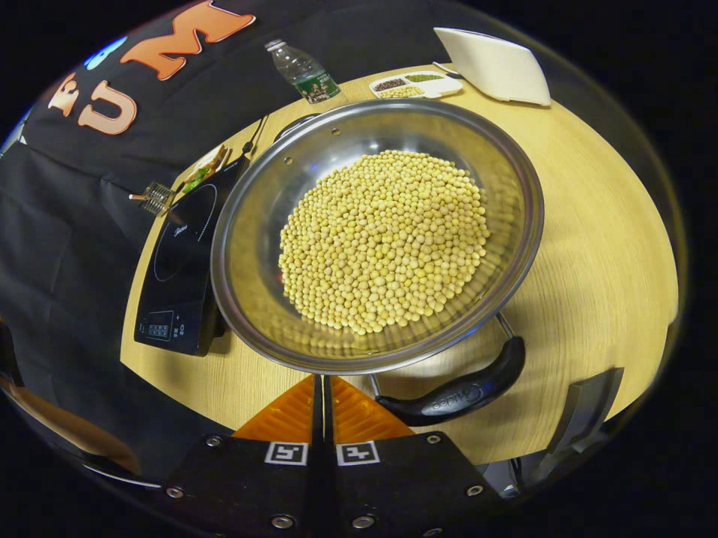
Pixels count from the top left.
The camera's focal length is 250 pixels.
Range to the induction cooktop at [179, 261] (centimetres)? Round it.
29 centimetres
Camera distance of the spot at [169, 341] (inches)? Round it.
9 inches
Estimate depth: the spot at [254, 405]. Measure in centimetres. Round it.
21 centimetres
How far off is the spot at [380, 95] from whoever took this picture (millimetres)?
317 millimetres
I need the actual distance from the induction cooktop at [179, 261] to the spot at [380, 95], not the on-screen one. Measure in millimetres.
460 millimetres
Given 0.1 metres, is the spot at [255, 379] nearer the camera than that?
No
